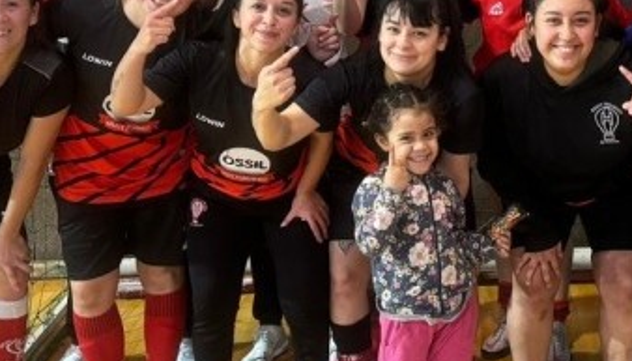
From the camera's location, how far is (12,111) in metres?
2.42

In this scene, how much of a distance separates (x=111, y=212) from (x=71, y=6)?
0.48 m

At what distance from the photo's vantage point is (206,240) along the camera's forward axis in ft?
8.26

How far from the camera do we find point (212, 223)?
2.52 m

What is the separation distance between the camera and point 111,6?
2470mm

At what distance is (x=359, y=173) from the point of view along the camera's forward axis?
2.51m

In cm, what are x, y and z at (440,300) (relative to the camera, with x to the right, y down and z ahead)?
(26, 25, 221)

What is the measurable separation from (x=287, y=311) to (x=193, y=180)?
1.26 feet

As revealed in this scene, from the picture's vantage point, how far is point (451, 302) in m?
2.21

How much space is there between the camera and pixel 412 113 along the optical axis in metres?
2.14

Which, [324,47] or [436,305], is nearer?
[436,305]

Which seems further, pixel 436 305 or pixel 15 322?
pixel 15 322

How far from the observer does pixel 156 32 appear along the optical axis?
225 centimetres

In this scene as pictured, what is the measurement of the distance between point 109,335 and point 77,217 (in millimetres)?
313

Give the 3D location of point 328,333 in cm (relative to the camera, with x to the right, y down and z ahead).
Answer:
(3, 38, 262)

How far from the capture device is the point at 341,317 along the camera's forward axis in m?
2.60

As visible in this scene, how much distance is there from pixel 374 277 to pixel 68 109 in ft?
2.65

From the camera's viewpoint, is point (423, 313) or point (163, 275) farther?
point (163, 275)

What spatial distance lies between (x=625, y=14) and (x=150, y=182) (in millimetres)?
1220

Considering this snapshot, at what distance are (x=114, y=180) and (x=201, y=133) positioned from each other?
24 centimetres

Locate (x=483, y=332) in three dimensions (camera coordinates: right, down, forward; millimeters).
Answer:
(528, 479, 3292)
